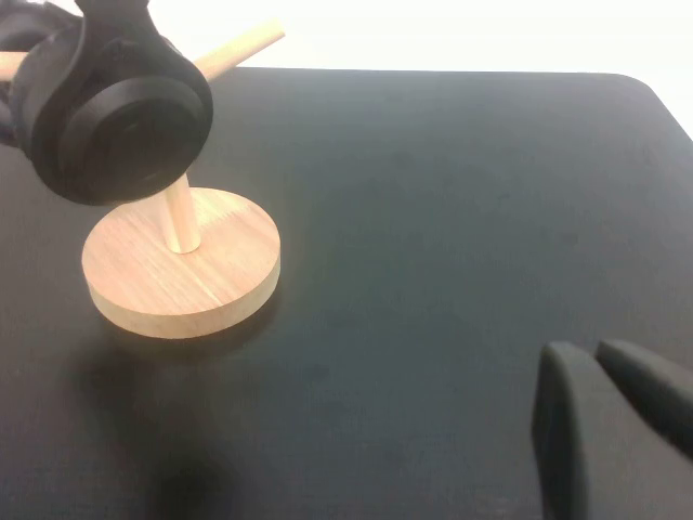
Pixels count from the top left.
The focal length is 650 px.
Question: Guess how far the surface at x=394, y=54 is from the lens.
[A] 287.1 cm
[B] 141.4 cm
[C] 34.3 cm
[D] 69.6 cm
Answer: D

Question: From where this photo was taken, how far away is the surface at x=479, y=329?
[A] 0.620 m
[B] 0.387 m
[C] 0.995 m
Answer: B

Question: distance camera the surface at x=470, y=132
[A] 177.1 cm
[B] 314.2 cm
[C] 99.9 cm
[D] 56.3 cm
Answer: D

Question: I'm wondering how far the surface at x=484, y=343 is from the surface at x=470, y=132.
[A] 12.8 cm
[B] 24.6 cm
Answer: B

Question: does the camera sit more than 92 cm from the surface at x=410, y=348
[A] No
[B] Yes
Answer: A

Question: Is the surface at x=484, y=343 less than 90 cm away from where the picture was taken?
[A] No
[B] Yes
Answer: B

